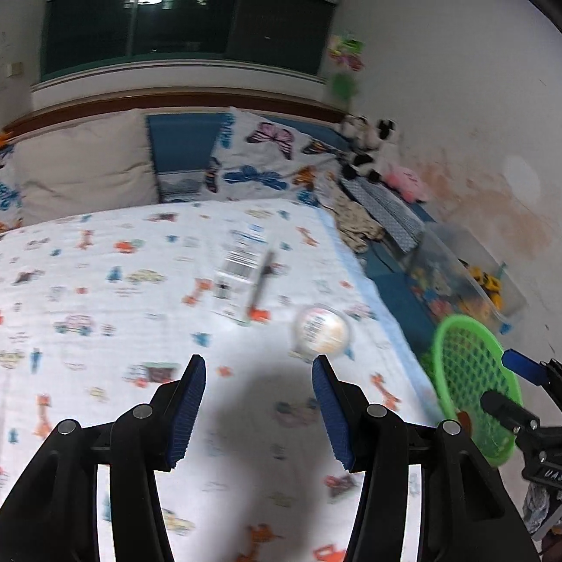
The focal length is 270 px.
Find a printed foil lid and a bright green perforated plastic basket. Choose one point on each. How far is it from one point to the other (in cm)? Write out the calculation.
Printed foil lid: pixel (321, 331), depth ≈ 28.5 cm
Bright green perforated plastic basket: pixel (473, 390), depth ≈ 38.2 cm
Offset across the image ≈ 40.1 cm
Depth offset = 38.2 - 28.5 = 9.7 cm
Total distance = √(offset across the image² + depth offset²) = √(40.1² + 9.7²) = 41.3 cm
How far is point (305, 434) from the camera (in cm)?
22.8
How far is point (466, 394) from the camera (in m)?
0.395
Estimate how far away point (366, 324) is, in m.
0.333
